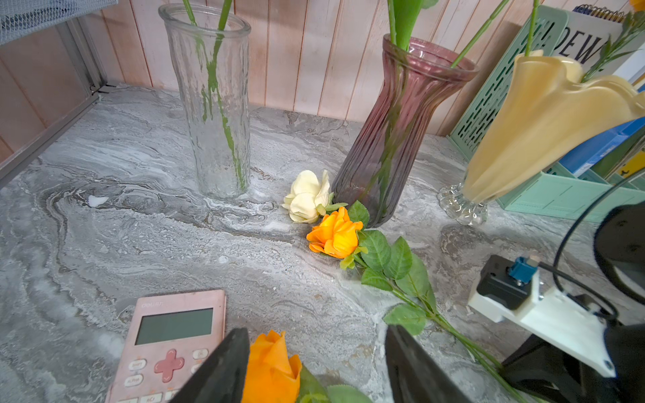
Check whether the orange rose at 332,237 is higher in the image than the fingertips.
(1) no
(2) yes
(2)
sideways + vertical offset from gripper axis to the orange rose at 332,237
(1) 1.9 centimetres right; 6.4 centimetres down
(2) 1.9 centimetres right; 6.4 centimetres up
(1)
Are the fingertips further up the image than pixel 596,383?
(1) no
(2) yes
(2)
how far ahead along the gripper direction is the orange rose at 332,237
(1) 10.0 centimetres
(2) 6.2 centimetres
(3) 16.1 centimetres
(3)
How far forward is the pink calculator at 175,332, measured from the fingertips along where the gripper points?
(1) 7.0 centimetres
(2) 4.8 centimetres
(1)
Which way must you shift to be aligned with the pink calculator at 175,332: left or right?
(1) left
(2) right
(1)
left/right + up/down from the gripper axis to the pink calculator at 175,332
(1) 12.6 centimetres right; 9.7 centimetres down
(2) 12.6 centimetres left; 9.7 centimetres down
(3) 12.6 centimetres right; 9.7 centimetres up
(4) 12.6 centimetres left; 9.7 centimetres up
(2)
